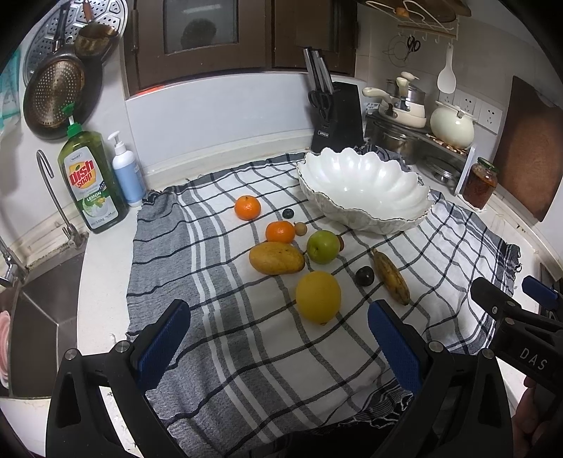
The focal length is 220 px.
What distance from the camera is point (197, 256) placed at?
12.98 inches

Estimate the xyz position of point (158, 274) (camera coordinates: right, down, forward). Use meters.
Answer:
(-0.188, 0.054, 0.298)

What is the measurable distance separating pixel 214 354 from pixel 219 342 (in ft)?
0.055

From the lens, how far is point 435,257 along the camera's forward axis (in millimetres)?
323

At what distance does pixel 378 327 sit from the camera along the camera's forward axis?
9.2 centimetres

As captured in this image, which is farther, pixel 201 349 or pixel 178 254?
pixel 178 254

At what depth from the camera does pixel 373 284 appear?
11.47 inches

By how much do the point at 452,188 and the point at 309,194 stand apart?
1.811ft

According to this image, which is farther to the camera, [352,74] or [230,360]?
[352,74]

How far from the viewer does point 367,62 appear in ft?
1.807

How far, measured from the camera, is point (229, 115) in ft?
1.606

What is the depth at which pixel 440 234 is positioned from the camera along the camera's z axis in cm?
36.8

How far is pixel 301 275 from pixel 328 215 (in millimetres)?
118

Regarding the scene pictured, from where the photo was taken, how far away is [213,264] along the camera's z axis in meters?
0.318

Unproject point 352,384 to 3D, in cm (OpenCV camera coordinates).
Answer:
(8.1, 16.1, 19.2)

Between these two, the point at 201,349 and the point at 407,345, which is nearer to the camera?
the point at 407,345

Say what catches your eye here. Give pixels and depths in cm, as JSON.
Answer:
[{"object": "spotted banana", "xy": [391, 277], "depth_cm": 26.9}, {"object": "green apple", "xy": [323, 247], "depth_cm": 29.6}, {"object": "checked cloth", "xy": [246, 352], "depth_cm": 22.4}, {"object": "pump bottle", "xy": [127, 173], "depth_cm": 37.3}, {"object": "lemon", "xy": [318, 296], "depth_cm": 23.2}, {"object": "dark round fruit", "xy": [363, 276], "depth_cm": 28.2}]

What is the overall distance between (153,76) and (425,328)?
0.747m
